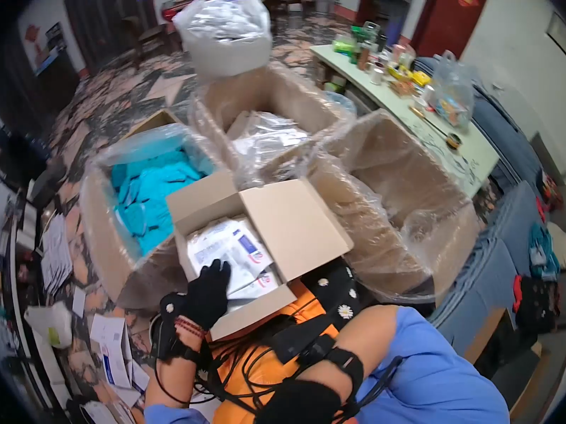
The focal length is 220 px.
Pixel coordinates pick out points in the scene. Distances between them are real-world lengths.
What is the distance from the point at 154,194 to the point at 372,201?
0.73 meters

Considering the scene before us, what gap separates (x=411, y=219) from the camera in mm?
873

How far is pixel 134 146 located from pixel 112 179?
18.6 centimetres

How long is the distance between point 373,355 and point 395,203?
903 mm

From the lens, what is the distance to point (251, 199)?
53.9cm

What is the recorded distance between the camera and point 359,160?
3.216 feet

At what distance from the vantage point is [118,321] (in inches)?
34.80

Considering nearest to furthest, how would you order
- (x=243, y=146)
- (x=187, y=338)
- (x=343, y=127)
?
(x=187, y=338)
(x=343, y=127)
(x=243, y=146)

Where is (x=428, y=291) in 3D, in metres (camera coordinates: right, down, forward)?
(0.460, 0.256, 0.542)

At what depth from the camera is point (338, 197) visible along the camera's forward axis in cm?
65.3

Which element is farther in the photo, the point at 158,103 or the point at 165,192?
the point at 158,103

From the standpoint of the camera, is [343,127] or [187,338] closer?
[187,338]

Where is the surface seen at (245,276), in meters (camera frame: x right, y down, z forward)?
(-0.089, 0.153, 0.496)

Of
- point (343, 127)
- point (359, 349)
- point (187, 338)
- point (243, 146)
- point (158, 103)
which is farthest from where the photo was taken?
point (158, 103)

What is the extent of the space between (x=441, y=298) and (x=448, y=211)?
0.36 m

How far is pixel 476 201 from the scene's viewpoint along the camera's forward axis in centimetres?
117.0

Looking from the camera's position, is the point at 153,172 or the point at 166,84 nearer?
the point at 153,172

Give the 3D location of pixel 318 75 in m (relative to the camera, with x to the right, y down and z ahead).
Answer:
(0.245, -0.958, 1.299)

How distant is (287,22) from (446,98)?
7.239ft

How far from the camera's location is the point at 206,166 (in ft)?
2.26

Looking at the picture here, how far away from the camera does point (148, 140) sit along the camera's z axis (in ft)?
2.25

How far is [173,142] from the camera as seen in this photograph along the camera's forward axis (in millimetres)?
706

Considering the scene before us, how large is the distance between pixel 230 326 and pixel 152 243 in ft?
1.62
